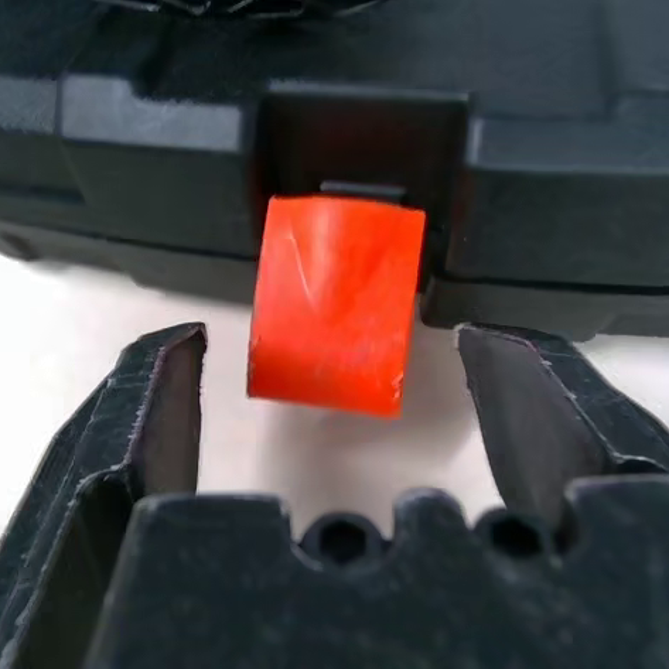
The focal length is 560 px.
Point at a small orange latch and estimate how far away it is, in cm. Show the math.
Pixel: (335, 303)
Opposite edges: (319, 405), (349, 198)
Apparent size = sqrt((349 - 319)**2 + (405 - 198)**2) = 209 px
Actual size ~ 3.6 cm
Distance = focal length * actual size / apparent size = 560 * 3.6 / 209 = 9.6 cm
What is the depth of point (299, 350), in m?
0.095
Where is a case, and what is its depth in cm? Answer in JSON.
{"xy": [584, 147], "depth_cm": 8.3}
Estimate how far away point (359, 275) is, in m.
0.093
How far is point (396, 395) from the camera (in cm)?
9.3
